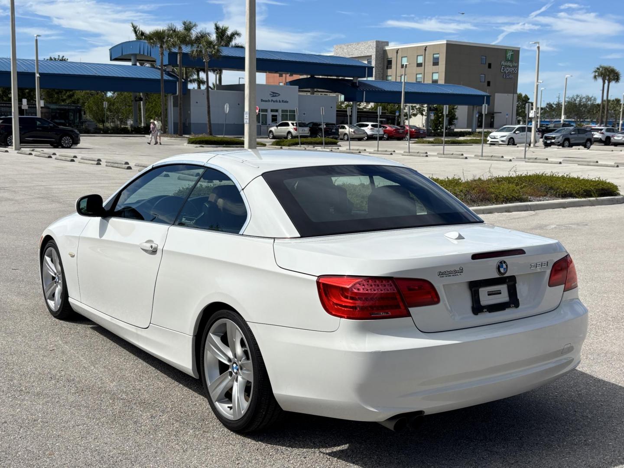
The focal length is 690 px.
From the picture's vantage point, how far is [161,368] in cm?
491

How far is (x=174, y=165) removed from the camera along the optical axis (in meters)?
4.80

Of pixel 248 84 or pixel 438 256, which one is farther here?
pixel 248 84

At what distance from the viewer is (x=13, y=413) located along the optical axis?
405cm

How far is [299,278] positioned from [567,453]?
1710 mm

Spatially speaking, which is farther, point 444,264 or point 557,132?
point 557,132

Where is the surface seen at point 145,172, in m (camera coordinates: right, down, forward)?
(-1.24, -0.46, 5.12)

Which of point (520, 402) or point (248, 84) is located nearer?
point (520, 402)

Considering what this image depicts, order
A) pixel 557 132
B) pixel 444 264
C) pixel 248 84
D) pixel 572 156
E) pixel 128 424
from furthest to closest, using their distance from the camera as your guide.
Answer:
pixel 557 132
pixel 572 156
pixel 248 84
pixel 128 424
pixel 444 264

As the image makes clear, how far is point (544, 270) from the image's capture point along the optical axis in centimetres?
373

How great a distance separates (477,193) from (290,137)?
4593 centimetres

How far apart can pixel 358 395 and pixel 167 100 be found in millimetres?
68094

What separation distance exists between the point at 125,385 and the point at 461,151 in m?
43.2

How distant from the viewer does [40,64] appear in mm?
61000

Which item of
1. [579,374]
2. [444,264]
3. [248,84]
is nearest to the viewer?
[444,264]

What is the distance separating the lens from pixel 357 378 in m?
3.14

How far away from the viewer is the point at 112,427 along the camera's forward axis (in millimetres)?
3879

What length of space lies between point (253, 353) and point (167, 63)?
2522 inches

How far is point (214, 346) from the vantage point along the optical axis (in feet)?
12.9

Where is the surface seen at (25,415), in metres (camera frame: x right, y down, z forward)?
(-1.68, 1.07, 4.02)

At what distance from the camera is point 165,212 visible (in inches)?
181

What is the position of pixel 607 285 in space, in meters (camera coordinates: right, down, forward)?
(3.21, 0.56, 7.44)

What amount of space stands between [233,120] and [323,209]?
64.6 meters
